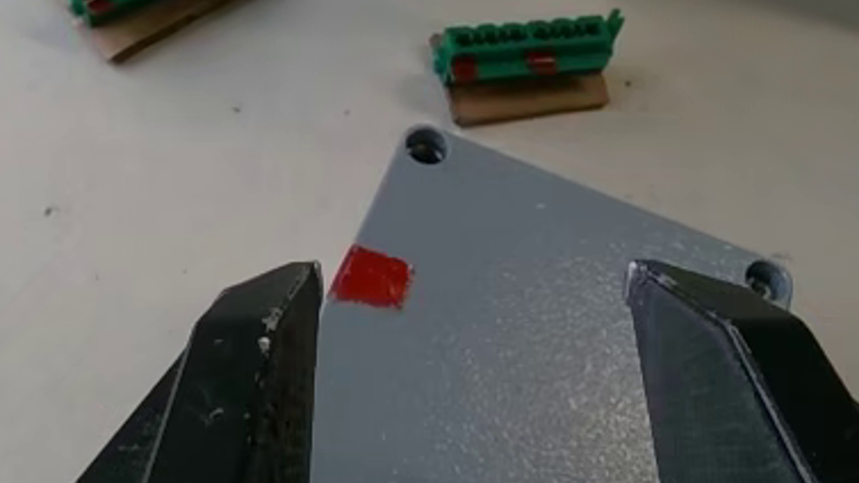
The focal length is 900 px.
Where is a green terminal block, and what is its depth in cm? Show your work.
Pixel: (541, 48)
Edges: (433, 59), (614, 40)
Size in the image = sqrt((614 - 433)^2 + (59 - 40)^2) = 182 px
Real size ≈ 4.6 cm
Distance = focal length * real size / size in the image = 900 * 4.6 / 182 = 22.7 cm
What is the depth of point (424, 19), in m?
0.25
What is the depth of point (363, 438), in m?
0.13
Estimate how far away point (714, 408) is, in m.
0.08
